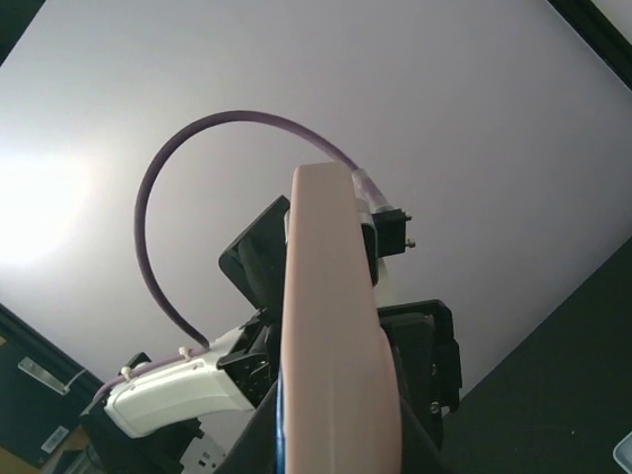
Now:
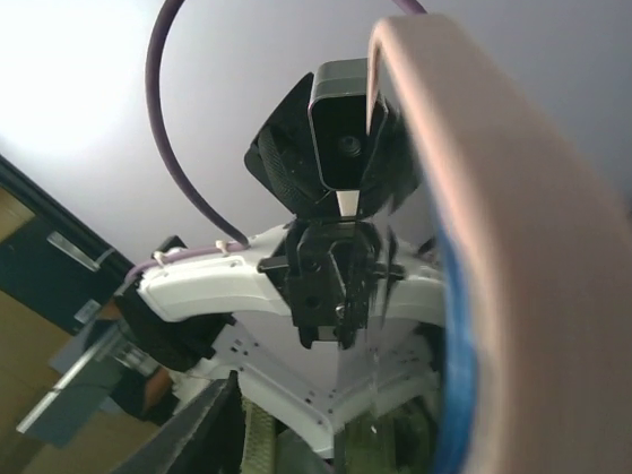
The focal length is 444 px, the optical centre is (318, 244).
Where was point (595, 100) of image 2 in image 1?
[522, 198]
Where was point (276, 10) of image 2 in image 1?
[235, 144]
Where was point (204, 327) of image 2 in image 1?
[171, 441]
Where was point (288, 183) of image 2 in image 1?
moved
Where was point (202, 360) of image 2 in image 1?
out of view
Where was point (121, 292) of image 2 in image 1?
[88, 410]
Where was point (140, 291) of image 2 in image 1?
[107, 408]
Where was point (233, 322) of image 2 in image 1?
[201, 435]
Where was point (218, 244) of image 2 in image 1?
[181, 351]
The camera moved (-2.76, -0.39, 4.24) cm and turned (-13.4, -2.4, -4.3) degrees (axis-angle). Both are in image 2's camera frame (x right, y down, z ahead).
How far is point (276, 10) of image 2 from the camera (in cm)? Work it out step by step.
In image 1: (235, 144)
Lens distortion: small
Without the rotation = (235, 144) rotated by (13.4, 2.4, 4.3) degrees = (260, 22)
Disparity in x = 260 - 276 = -16 px
Pixels from centre = 260 - 318 = -58 px
Depth = (focal length * move right - pixels from centre * move ahead) / disparity = (444 * (-2.76) - (-58) * 4.24) / (-16) = (-1225.44 - (-245.92)) / (-16) = -979.52 / (-16) = 61.2 cm
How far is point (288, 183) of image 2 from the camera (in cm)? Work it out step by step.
In image 1: it moved, so can't triangulate
Estimated depth ~ 27.6 cm
